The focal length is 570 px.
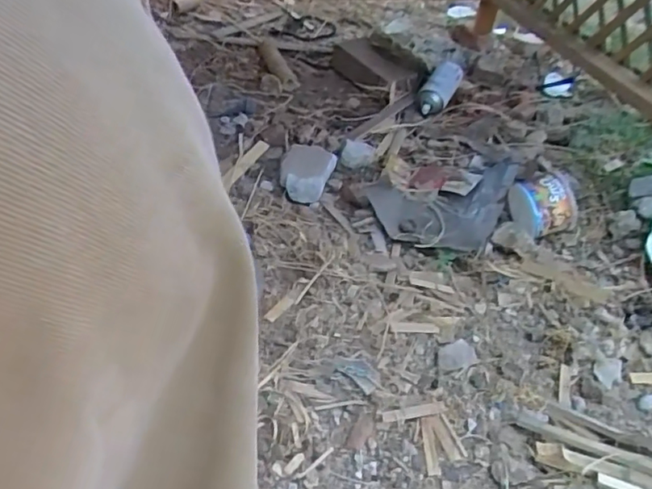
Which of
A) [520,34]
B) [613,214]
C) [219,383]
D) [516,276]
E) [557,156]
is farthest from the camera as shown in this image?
[520,34]

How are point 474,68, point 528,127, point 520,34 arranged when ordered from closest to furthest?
point 528,127 → point 474,68 → point 520,34

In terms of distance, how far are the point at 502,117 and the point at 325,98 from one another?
1.320ft

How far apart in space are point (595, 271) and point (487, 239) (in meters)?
0.172

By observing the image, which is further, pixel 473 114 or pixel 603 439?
pixel 473 114

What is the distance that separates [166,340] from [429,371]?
0.622m

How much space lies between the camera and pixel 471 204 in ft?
3.199

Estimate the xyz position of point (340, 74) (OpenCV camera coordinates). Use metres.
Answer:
(0.034, -0.387, 1.292)

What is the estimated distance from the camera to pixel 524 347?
0.767 m

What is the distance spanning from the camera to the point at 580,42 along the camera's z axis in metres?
1.139

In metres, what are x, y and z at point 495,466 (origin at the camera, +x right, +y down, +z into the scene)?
(0.184, 0.239, 0.613)

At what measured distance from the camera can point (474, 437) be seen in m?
0.632

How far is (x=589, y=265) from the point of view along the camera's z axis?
0.896 metres

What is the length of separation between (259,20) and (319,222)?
35.48 inches

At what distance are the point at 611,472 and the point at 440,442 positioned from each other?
177 millimetres

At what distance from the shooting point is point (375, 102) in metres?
1.205

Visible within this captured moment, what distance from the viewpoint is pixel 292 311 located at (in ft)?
2.475

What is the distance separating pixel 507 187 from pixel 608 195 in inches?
8.62

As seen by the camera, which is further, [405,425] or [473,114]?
[473,114]

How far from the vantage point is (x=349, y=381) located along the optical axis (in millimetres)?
668

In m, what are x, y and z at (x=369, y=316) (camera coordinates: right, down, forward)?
(0.057, 0.094, 0.741)

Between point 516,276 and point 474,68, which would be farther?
point 474,68

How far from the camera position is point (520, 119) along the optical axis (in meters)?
1.267
